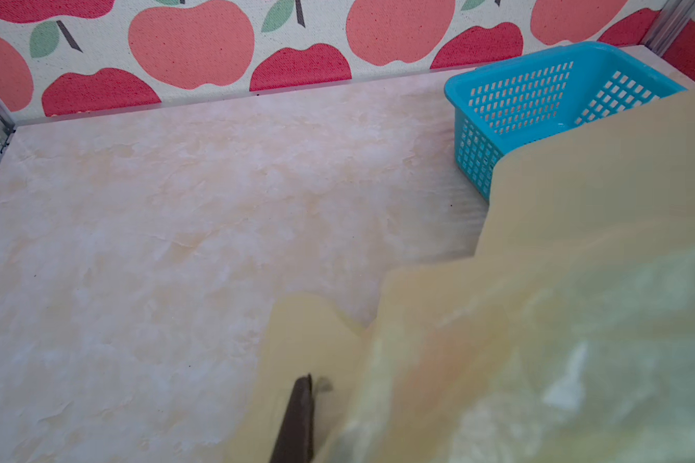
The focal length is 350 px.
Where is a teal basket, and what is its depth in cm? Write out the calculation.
Position in the image: (543, 93)
Edge pixels: (455, 147), (623, 52)
Apparent span = √((623 - 455)² + (147 - 52)²) = 193 px
Actual span ≈ 25.4 cm
Distance = focal length × actual span / apparent span = 350 × 25.4 / 193 = 46.1 cm
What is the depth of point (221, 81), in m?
0.601
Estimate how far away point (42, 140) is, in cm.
52.3
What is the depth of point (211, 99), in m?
0.619
